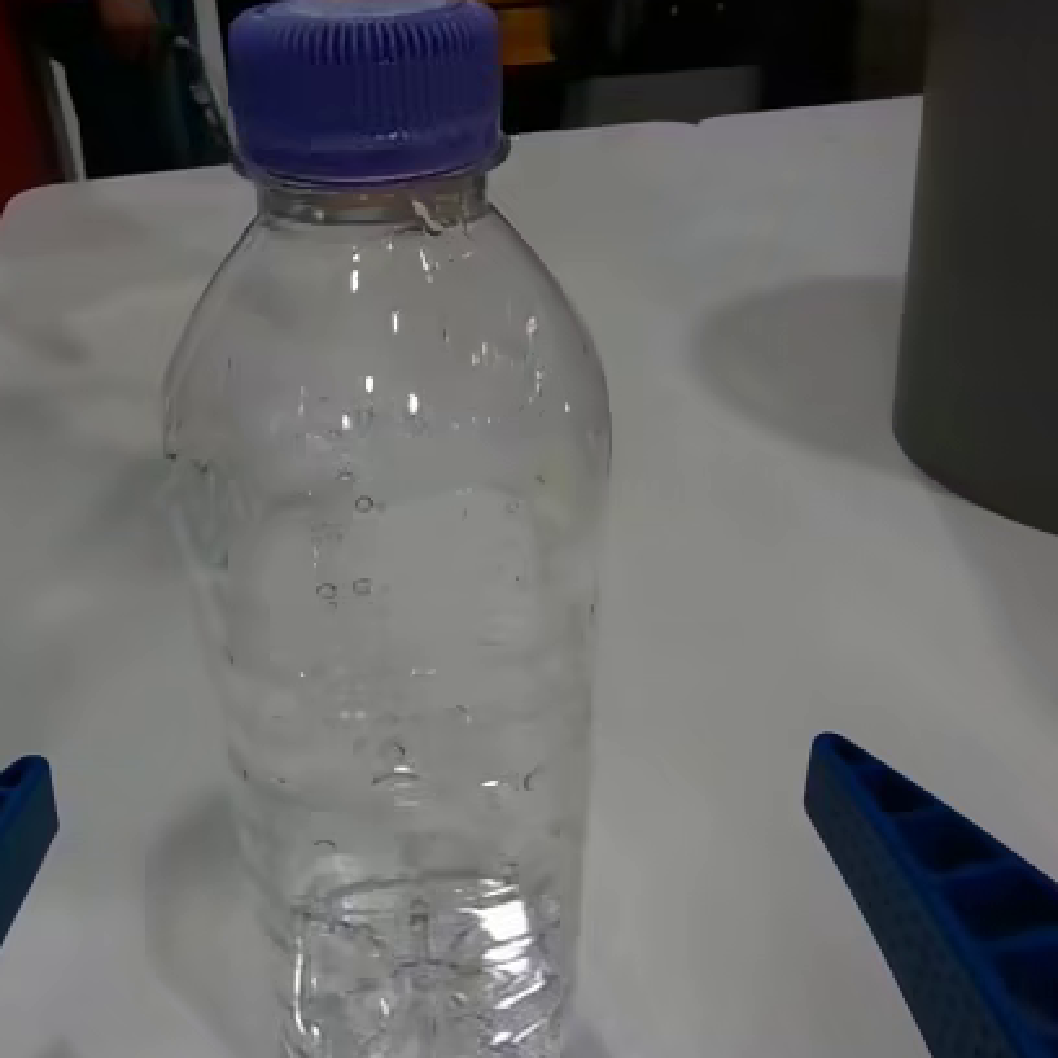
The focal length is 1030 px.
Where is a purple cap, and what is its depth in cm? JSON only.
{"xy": [320, 92], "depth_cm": 10.7}
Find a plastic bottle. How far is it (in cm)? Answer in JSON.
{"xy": [390, 488], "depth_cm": 11.8}
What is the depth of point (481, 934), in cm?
16.2
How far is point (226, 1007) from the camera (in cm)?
22.7
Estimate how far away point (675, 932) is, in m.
0.239
